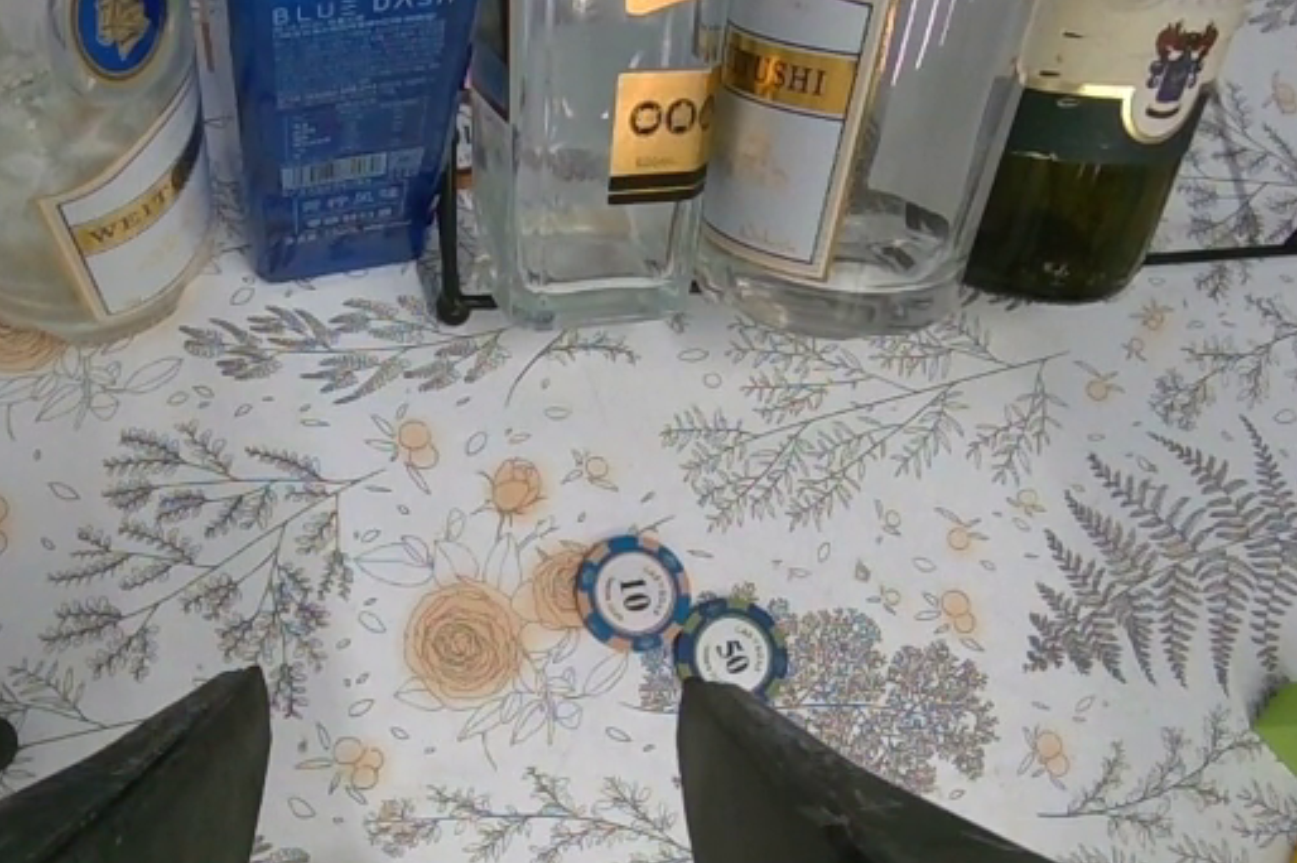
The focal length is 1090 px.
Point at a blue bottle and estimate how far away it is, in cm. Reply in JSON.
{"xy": [352, 21], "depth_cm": 24.3}
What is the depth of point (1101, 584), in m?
0.401
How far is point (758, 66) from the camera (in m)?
0.304
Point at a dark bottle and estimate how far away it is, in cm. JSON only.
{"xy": [1139, 16], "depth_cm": 31.0}
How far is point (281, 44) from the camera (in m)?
0.244
